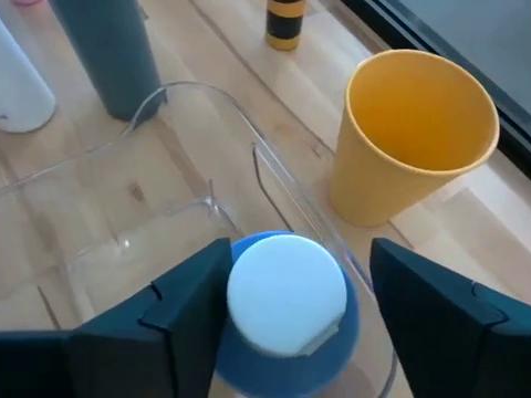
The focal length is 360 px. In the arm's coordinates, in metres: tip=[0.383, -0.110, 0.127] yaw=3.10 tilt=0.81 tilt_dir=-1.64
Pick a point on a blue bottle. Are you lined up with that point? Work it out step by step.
Blue bottle: pixel (287, 293)
Where the gripper would land if lowered straight down: (310, 256)
Error right in the image ~ -0.008 m
Error up in the image ~ -0.015 m
Image right, in the arm's axes = (cos(yaw), sin(yaw)) = (cos(3.10), sin(3.10)) = (-0.999, 0.042)
Image up, in the arm's axes = (-sin(yaw), cos(yaw)) = (-0.042, -0.999)
Move = error right * image right + error up * image up = -0.008 * (-0.999, 0.042) + (-0.015) * (-0.042, -0.999) = (0.009, 0.015) m
New position = tip + move = (0.383, -0.110) + (0.009, 0.015) = (0.392, -0.095) m
Distance to move = sqrt(0.009**2 + 0.015**2) = 0.017 m
Lined up (within 0.02 m)? 0.017 < 0.02, so yes
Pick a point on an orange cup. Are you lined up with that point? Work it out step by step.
Orange cup: pixel (417, 134)
Where the gripper would land if lowered straight down: (310, 256)
Error right in the image ~ 0.085 m
Error up in the image ~ 0.106 m
Image right, in the arm's axes = (cos(yaw), sin(yaw)) = (cos(3.10), sin(3.10)) = (-0.999, 0.042)
Image up, in the arm's axes = (-sin(yaw), cos(yaw)) = (-0.042, -0.999)
Move = error right * image right + error up * image up = 0.085 * (-0.999, 0.042) + 0.106 * (-0.042, -0.999) = (-0.089, -0.102) m
New position = tip + move = (0.383, -0.110) + (-0.089, -0.102) = (0.294, -0.212) m
Distance to move = sqrt((-0.089)**2 + (-0.102)**2) = 0.135 m
Lined up (within 0.02 m)? 0.135 >= 0.02, so no
